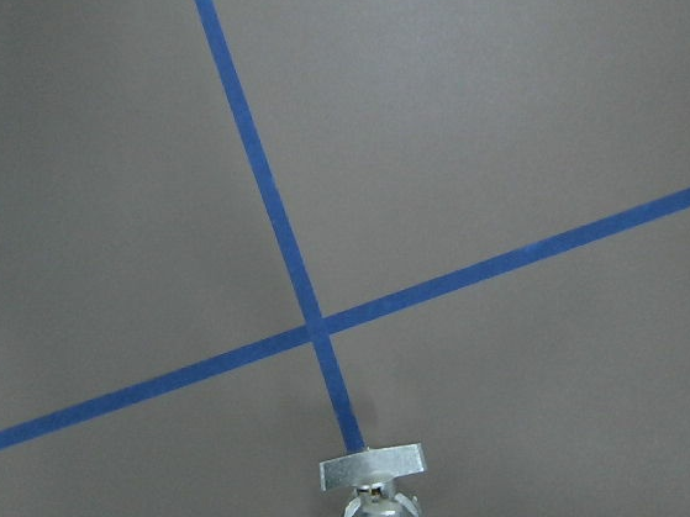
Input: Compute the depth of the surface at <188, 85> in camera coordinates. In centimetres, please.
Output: approx. 33.0 centimetres
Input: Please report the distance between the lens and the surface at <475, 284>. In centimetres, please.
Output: approx. 31.2 centimetres
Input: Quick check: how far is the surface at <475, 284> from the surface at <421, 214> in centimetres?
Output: approx. 4.9 centimetres
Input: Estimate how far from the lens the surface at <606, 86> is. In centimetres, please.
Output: approx. 32.0 centimetres
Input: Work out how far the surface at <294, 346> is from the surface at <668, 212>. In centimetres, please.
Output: approx. 21.7 centimetres
